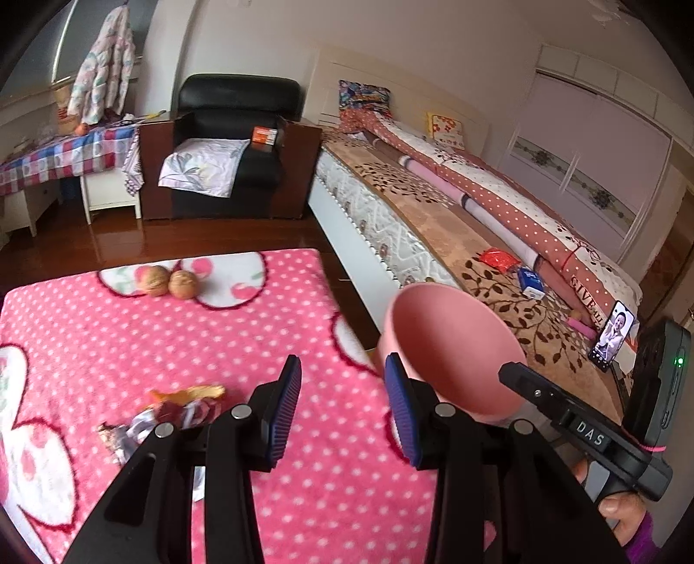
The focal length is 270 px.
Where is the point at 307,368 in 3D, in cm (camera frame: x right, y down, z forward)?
(-3.8, 7.4, 26.2)

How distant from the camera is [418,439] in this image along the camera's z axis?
6.9 centimetres

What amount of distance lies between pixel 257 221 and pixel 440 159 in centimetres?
95.2

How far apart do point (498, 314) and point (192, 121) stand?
5.657 ft

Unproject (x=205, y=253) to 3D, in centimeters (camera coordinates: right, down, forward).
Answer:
(-62.3, -18.5, 107.0)

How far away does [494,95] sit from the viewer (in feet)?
5.728

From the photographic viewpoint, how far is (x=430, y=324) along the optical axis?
1.375ft

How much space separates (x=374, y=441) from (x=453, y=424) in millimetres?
175

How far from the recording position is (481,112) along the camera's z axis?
1852 mm

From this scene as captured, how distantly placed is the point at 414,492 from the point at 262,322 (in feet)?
0.770

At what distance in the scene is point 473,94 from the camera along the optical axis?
1.696 meters

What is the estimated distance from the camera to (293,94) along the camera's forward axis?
1.361 metres

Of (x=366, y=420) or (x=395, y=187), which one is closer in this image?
(x=366, y=420)

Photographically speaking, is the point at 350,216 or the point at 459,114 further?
the point at 459,114

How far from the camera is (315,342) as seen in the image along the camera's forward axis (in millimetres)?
287

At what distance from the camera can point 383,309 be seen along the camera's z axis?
2.774ft

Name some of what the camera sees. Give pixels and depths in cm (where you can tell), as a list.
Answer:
- bin [450, 346]: 43.3 cm
- bed [433, 217]: 67.4 cm
- black armchair [234, 130]: 125.5 cm
- checked table [64, 155]
- blue box [531, 283]: 47.8 cm
- pink dotted blanket [129, 346]: 20.7 cm

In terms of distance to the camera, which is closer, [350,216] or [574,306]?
[574,306]
